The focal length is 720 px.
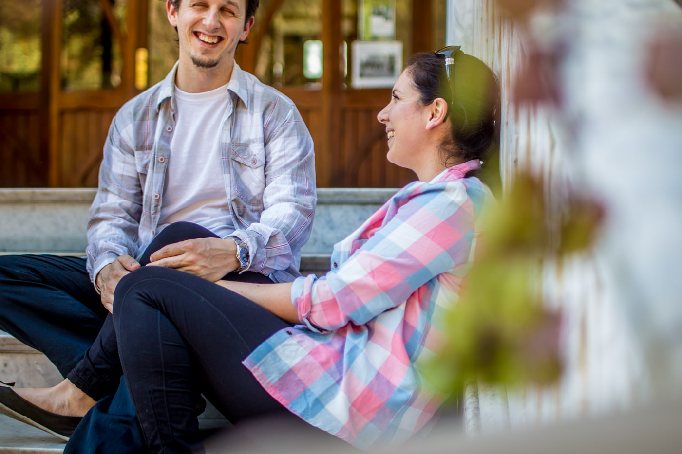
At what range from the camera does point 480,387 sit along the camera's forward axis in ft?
4.96

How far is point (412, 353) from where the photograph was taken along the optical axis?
1.46 meters

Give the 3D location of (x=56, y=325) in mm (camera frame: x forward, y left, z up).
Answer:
(1855, 732, -255)

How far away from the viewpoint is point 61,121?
4758 millimetres

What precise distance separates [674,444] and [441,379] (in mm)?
140

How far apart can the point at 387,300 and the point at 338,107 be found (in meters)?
3.16

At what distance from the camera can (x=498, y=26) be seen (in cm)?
155

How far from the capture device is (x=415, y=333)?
147 cm

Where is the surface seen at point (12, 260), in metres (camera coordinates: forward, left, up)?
(1.93, 0.88, -0.09)

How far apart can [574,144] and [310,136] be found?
164 cm

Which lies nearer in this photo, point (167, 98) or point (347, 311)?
point (347, 311)

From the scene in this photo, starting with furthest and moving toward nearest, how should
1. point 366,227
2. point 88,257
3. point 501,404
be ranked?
point 88,257 > point 366,227 > point 501,404

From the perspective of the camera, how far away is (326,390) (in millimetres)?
1433

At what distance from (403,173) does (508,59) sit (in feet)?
10.5

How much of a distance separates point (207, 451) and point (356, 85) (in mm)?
3194

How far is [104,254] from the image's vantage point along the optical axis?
6.26 ft

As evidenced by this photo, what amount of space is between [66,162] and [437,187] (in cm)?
386

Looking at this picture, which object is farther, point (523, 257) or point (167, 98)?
point (167, 98)

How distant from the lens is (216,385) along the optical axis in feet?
4.93

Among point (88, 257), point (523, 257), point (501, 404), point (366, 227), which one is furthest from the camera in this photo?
point (88, 257)

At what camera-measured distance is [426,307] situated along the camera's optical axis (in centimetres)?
148

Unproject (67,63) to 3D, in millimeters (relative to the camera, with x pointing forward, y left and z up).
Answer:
(4770, 1793, 1077)
